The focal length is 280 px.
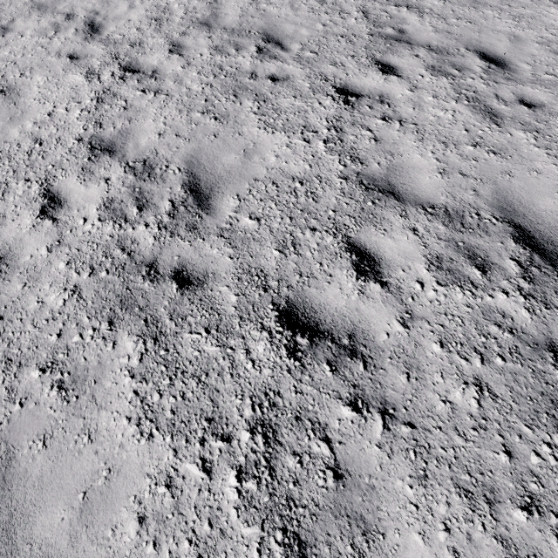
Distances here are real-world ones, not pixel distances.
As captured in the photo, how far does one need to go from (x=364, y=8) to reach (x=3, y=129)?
7.53 meters

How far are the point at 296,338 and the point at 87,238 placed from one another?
9.34ft

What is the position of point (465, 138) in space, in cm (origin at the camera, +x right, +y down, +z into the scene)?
(270, -204, 404)

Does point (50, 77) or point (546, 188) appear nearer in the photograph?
point (546, 188)

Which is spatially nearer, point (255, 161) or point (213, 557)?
point (213, 557)

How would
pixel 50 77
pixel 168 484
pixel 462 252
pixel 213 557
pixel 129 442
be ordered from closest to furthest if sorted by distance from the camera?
pixel 213 557, pixel 168 484, pixel 129 442, pixel 462 252, pixel 50 77

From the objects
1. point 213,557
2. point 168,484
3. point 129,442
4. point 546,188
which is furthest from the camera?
point 546,188

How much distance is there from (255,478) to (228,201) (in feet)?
9.77

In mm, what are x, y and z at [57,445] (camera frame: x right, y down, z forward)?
(-1839, 1377, 2312)

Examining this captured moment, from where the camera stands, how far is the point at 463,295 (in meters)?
2.89

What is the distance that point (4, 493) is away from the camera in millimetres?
2156

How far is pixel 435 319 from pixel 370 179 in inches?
79.1

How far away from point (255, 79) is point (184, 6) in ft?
11.9

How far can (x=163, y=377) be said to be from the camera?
2.56 meters

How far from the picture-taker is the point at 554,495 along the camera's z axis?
2045 millimetres

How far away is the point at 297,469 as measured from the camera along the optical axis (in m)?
2.17

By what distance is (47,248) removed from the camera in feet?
11.1

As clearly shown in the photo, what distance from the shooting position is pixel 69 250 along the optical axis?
335 cm

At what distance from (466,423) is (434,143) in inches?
143

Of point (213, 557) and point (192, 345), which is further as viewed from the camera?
point (192, 345)

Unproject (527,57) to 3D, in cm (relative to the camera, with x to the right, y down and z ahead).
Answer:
(453, -402, 508)

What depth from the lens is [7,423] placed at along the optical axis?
2.41 m

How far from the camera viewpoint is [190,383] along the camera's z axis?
253 centimetres
